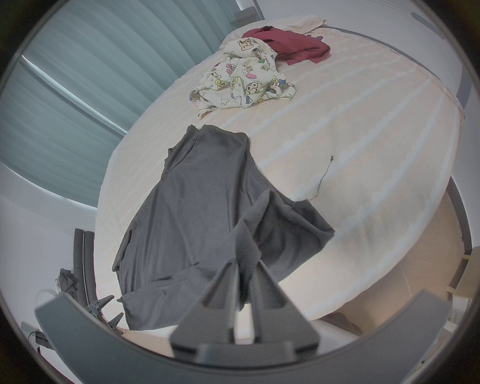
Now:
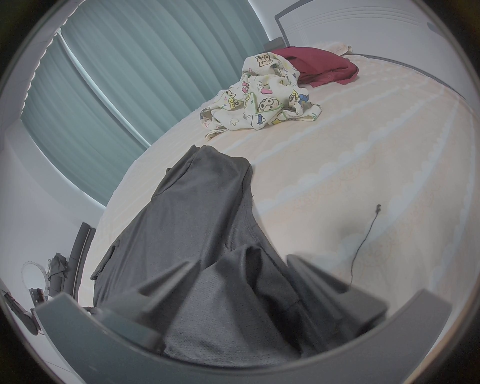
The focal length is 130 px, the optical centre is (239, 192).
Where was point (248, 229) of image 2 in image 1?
[256, 178]
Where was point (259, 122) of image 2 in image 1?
[247, 102]
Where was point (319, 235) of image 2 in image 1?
[298, 175]
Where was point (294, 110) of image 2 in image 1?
[274, 92]
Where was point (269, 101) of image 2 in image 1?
[254, 85]
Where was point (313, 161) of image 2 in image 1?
[291, 132]
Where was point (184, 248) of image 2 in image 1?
[210, 202]
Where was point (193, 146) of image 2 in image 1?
[191, 126]
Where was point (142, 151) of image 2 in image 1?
[119, 139]
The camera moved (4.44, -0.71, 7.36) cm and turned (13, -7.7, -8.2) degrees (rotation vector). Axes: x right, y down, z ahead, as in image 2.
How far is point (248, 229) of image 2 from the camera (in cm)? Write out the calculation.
Match in image 1: (256, 178)
Lens distortion: small
Corrected for the turn = (256, 178) rotated by (-13, 7.7, 8.2) degrees = (274, 212)
Parallax in x = 274 - 248 = 26 px
Pixels from centre = 274 - 239 = 35 px
Depth = (focal length * move right - pixels from centre * move ahead) / parallax = (130 * 4.44 - 35 * 7.36) / 26 = (577.2 - 257.6) / 26 = 319.6 / 26 = 12.3 cm
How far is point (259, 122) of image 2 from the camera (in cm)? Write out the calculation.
Match in image 1: (247, 102)
Lens distortion: too large to triangulate
Estimated depth: about 22.1 cm
